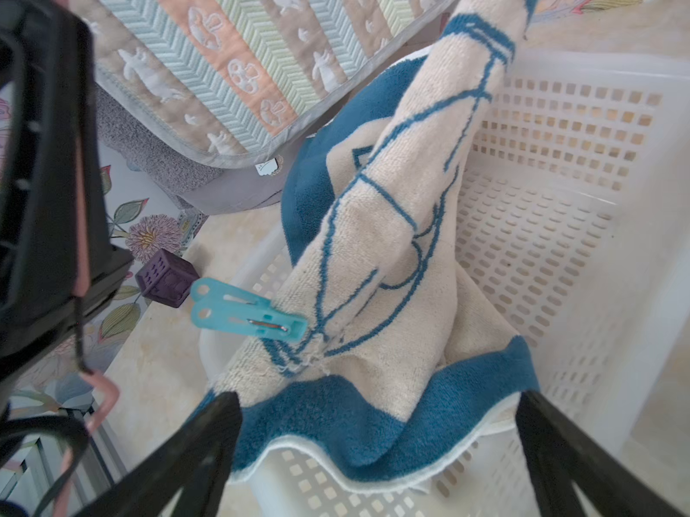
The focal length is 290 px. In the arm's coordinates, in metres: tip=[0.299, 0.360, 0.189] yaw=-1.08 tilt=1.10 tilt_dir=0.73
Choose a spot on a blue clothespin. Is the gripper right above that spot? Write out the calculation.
Blue clothespin: at (230, 309)
Where the gripper would land: (454, 433)
Error right in the image ≈ -0.073 m
Error up in the image ≈ 0.041 m
Image right, in the arm's axes = (cos(yaw), sin(yaw)) = (cos(-1.08), sin(-1.08)) = (0.471, -0.882)
Image up, in the arm's axes = (-sin(yaw), cos(yaw)) = (0.882, 0.471)
Move = error right · image right + error up · image up = -0.073 · (0.471, -0.882) + 0.041 · (0.882, 0.471) = (0.002, 0.084) m
Goal = tip + move = (0.299, 0.360) + (0.002, 0.084) = (0.301, 0.444) m
Distance to move = √(0.002² + 0.084²) = 0.084 m
Lined up (within 0.02 m)? 0.084 ≥ 0.02, so no
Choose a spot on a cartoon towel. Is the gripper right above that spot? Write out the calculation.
Cartoon towel: at (408, 367)
Where the gripper would land: (454, 433)
Error right in the image ≈ -0.026 m
Error up in the image ≈ 0.038 m
Image right, in the arm's axes = (cos(yaw), sin(yaw)) = (cos(-1.08), sin(-1.08)) = (0.471, -0.882)
Image up, in the arm's axes = (-sin(yaw), cos(yaw)) = (0.882, 0.471)
Move = error right · image right + error up · image up = -0.026 · (0.471, -0.882) + 0.038 · (0.882, 0.471) = (0.021, 0.041) m
Goal = tip + move = (0.299, 0.360) + (0.021, 0.041) = (0.320, 0.401) m
Distance to move = √(0.021² + 0.041²) = 0.046 m
Lined up (within 0.02 m)? 0.046 ≥ 0.02, so no
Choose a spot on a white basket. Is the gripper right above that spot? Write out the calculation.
White basket: at (616, 158)
Where the gripper would land: (454, 433)
Error right in the image ≈ 0.153 m
Error up in the image ≈ 0.178 m
Image right, in the arm's axes = (cos(yaw), sin(yaw)) = (cos(-1.08), sin(-1.08)) = (0.471, -0.882)
Image up, in the arm's axes = (-sin(yaw), cos(yaw)) = (0.882, 0.471)
Move = error right · image right + error up · image up = 0.153 · (0.471, -0.882) + 0.178 · (0.882, 0.471) = (0.229, -0.051) m
Goal = tip + move = (0.299, 0.360) + (0.229, -0.051) = (0.528, 0.309) m
Distance to move = √(0.229² + (-0.051)²) = 0.235 m
Lined up (within 0.02 m)? 0.235 ≥ 0.02, so no
